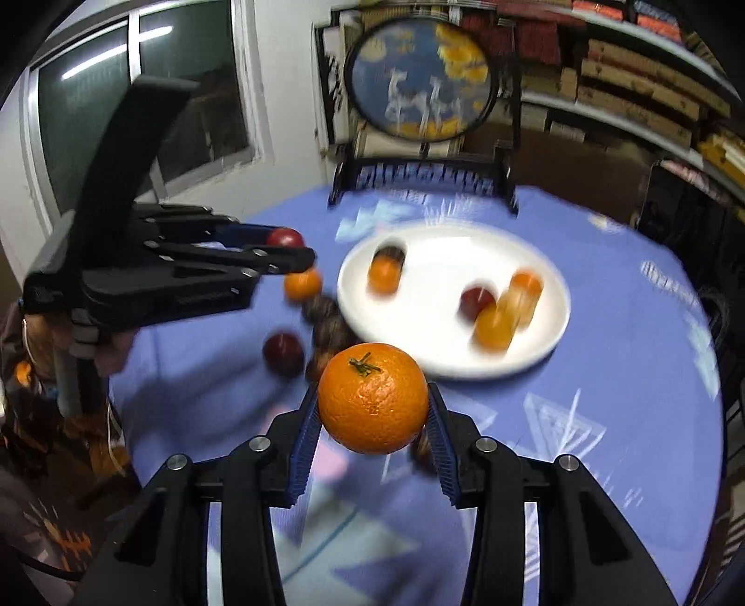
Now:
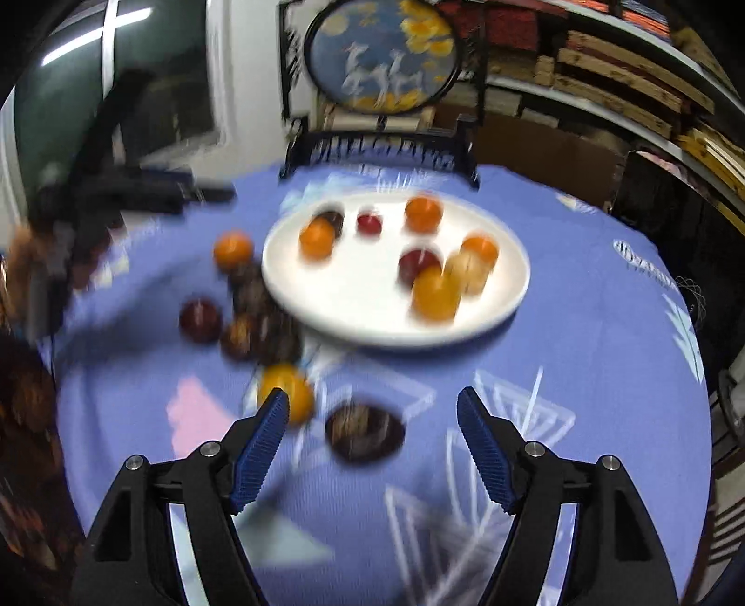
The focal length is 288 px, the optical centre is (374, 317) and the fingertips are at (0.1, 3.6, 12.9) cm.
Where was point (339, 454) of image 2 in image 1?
[425, 468]
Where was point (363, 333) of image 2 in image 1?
[435, 365]
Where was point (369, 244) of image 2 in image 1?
[431, 278]
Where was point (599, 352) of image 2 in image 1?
[630, 374]
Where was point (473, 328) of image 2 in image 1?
[526, 359]
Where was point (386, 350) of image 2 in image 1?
[455, 379]
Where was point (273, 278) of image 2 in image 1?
[353, 316]
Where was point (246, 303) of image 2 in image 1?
[328, 337]
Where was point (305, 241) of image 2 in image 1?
[375, 278]
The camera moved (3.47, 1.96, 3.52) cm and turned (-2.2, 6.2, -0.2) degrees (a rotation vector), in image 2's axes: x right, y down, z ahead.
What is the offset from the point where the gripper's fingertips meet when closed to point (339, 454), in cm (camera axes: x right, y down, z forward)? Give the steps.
Match in image 1: (425, 468)
Lens distortion: too large to triangulate
Estimated depth ≈ 14.7 cm
Right of the camera ≈ -2.0 cm
Down from the camera ≈ 7.7 cm
Offset = (right, down, depth) - fingertips = (-2.0, 7.7, 14.7) - (0.1, 3.6, 12.9) = (-2.1, 4.1, 1.8) cm
Is that point where the fingertips would close? no
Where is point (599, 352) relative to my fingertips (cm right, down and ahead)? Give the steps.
Match in image 1: (630, 374)
Lens distortion: too large to triangulate
Estimated depth ≈ 20.4 cm
Right of the camera ≈ 20.9 cm
Down from the camera ≈ 3.2 cm
Offset = (right, down, depth) - fingertips = (20.9, 3.2, 20.4) - (0.1, 3.6, 12.9) = (20.8, -0.4, 7.5) cm
Is that point where the fingertips would close? no
